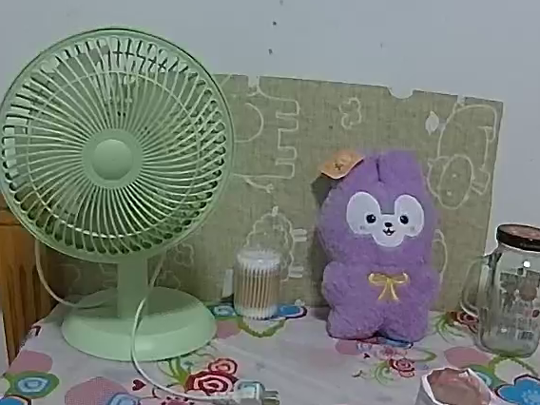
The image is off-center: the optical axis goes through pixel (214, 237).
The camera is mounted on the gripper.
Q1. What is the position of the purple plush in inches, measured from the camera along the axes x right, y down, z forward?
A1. 6.9, -2.3, 25.5

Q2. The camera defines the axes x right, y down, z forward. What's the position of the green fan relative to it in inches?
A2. -3.7, -4.3, 19.1

